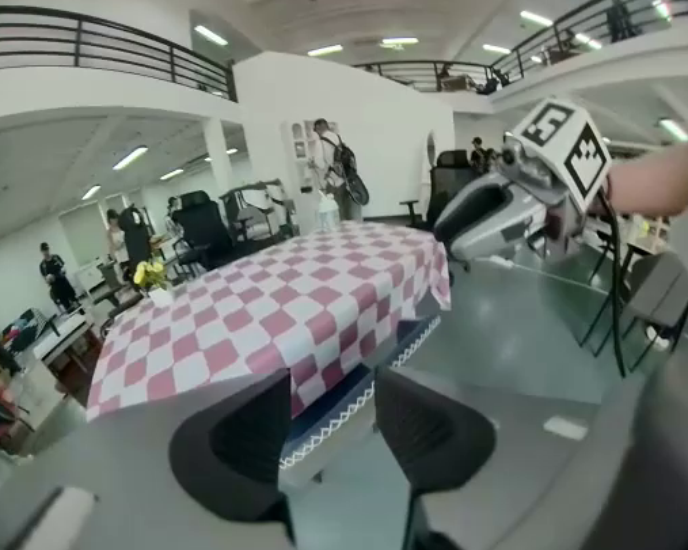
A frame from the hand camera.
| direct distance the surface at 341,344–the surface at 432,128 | 4.002 metres |
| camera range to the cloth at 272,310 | 0.473 metres |
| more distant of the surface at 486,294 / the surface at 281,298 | The surface at 486,294 |
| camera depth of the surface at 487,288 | 1.643 metres |
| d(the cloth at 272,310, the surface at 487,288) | 1.882 metres |
